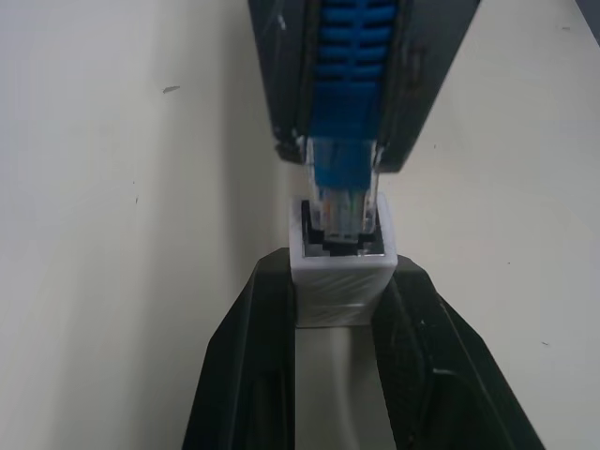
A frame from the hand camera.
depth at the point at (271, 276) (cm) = 7.6
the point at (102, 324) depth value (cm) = 9.9
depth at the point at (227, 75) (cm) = 14.0
